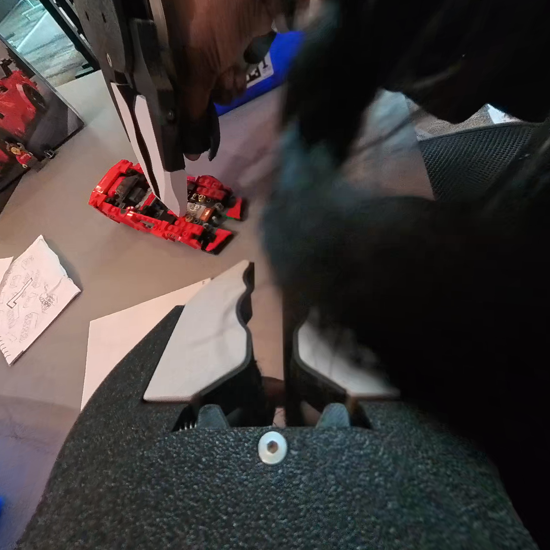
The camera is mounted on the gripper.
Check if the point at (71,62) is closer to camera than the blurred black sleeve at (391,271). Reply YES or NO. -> NO.
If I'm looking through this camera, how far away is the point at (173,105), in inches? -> It's 5.4 in away.
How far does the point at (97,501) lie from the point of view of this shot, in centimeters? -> The camera is 4.2 cm from the point at (97,501).
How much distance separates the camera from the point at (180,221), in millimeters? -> Roughly 225 mm from the viewpoint.
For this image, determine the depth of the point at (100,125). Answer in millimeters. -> Looks like 399 mm.
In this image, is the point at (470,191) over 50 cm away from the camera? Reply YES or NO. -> NO.
